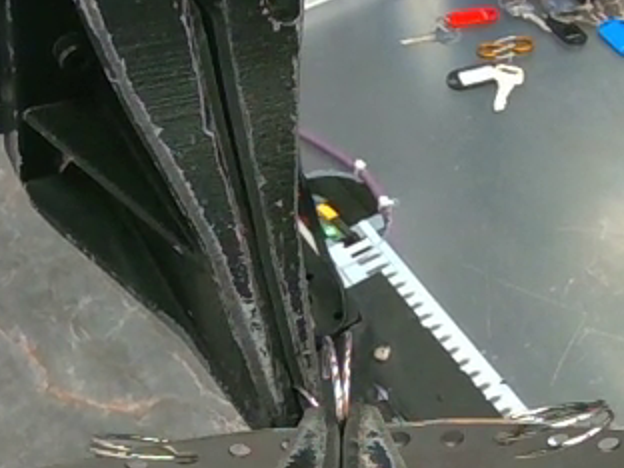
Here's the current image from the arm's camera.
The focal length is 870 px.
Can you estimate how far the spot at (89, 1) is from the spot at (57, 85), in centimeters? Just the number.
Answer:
3.9
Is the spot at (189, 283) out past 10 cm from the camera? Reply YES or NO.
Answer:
YES
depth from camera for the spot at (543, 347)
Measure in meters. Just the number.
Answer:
0.532
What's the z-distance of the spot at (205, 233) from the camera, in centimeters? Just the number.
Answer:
15.2
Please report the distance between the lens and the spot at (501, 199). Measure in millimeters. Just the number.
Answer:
627
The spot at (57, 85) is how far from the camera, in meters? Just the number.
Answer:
0.172
